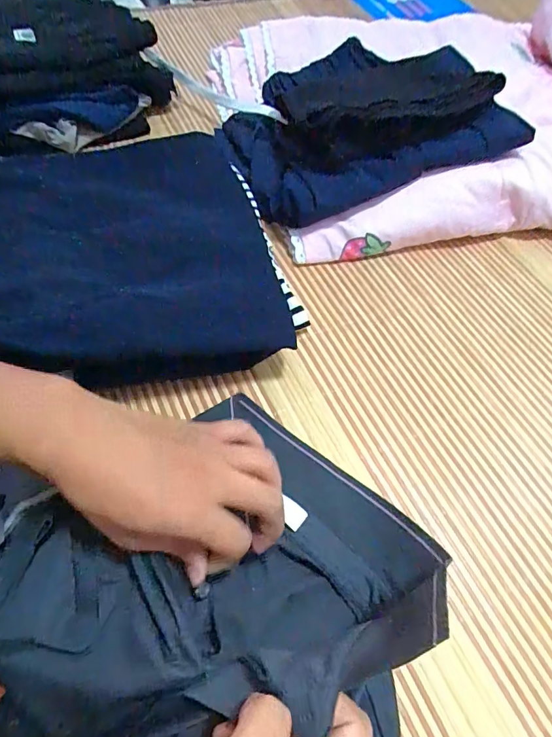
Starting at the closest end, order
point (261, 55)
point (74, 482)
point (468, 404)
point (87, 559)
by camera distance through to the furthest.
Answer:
point (74, 482) → point (87, 559) → point (468, 404) → point (261, 55)

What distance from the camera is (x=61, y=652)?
0.859 feet

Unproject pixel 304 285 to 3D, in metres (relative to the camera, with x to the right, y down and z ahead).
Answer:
(0.029, -0.083, 0.449)

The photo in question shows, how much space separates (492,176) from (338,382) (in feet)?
0.914

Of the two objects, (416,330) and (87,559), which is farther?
(416,330)

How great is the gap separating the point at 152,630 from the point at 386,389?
10.31 inches

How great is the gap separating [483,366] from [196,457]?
0.999 ft

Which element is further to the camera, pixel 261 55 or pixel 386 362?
pixel 261 55

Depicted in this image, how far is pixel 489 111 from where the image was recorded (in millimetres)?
457

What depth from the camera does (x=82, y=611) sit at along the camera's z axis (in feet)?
0.899

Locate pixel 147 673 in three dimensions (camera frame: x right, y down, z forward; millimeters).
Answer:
(-66, 157, 232)

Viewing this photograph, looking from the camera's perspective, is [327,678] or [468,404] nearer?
[327,678]

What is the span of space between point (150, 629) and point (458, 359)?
1.119 ft

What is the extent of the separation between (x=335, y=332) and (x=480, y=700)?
11.64 inches

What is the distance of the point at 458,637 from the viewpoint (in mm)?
291

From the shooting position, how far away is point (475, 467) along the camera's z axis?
369mm

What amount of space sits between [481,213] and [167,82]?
1.443 feet

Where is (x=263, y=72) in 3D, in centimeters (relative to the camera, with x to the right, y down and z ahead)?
(-1.7, -39.4, 59.7)

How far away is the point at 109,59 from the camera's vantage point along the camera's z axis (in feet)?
1.835

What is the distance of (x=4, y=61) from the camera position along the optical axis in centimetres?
49.6

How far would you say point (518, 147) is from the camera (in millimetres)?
482

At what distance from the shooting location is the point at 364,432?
0.379 meters

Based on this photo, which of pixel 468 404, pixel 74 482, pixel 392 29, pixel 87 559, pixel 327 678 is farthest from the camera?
pixel 392 29
